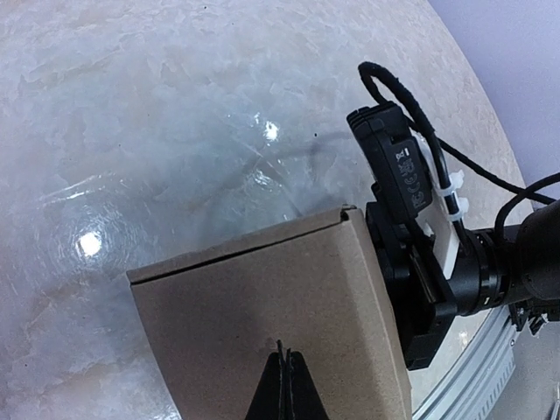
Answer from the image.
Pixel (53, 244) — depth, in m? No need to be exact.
~0.15 metres
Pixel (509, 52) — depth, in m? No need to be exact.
~0.43 metres
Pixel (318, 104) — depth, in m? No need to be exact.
~0.26 metres
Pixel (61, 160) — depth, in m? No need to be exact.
~0.16 metres
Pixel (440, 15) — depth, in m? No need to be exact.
~0.48 metres
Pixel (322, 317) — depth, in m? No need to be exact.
~0.10 metres
